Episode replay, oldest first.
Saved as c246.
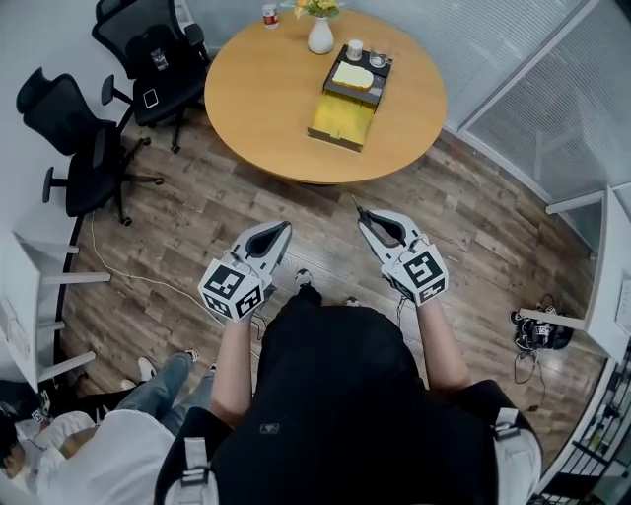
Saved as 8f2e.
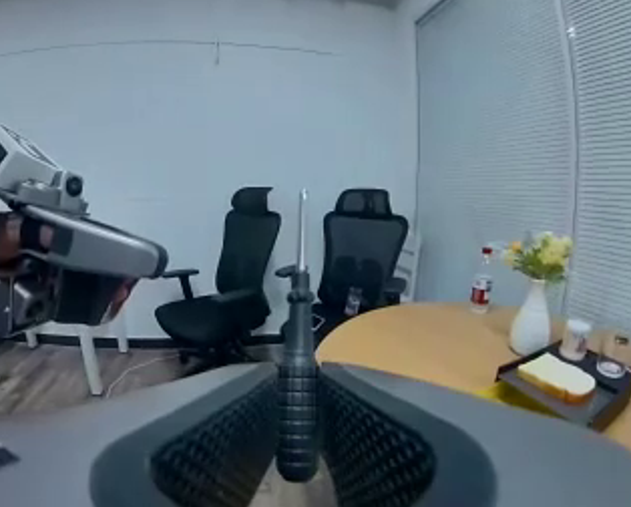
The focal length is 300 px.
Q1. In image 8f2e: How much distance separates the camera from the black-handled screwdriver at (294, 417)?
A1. 0.11 meters.

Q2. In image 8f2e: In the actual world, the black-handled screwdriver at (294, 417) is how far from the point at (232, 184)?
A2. 1.95 meters.

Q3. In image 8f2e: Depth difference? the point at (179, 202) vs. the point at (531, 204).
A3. 0.69 meters.

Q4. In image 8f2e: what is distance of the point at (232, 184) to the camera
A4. 1.91 meters.

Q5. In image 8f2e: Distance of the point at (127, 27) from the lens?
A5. 1.54 meters.

